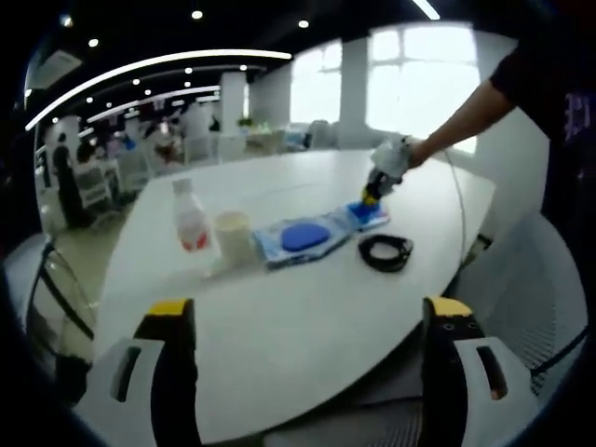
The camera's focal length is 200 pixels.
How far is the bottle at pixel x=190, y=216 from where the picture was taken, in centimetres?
25.6 centimeters

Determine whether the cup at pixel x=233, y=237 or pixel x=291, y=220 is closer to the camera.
The cup at pixel x=233, y=237

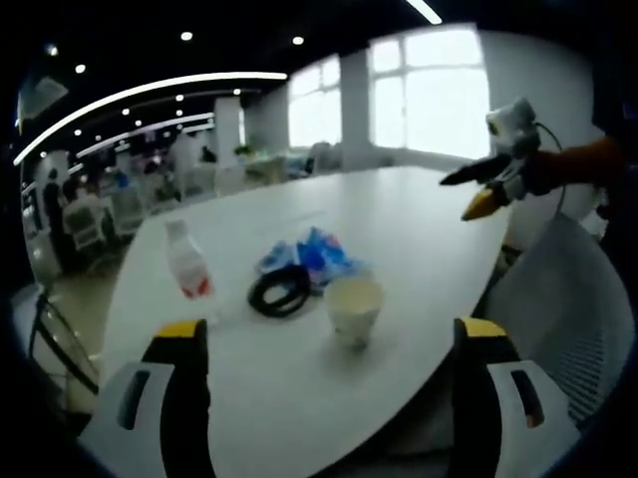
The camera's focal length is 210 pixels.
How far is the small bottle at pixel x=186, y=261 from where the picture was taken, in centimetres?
23.7 centimeters

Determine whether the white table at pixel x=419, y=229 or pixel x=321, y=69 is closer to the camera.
The white table at pixel x=419, y=229

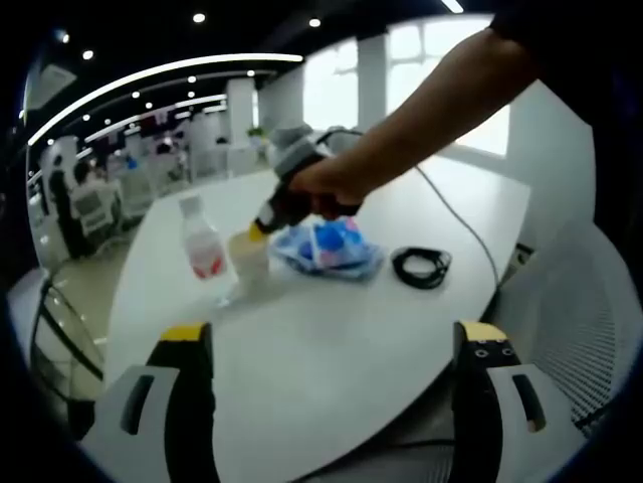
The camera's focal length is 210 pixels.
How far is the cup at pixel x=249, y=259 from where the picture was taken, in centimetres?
30.2 centimeters

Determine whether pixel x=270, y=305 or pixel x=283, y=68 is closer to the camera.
Pixel x=270, y=305

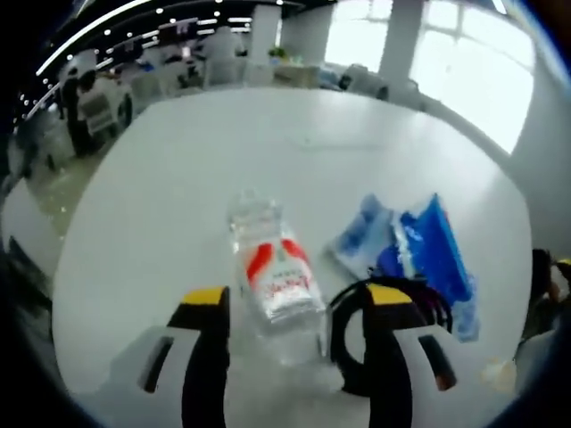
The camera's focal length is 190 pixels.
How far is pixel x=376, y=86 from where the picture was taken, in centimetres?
185.1 centimeters

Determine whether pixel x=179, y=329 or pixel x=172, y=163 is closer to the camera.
Pixel x=179, y=329

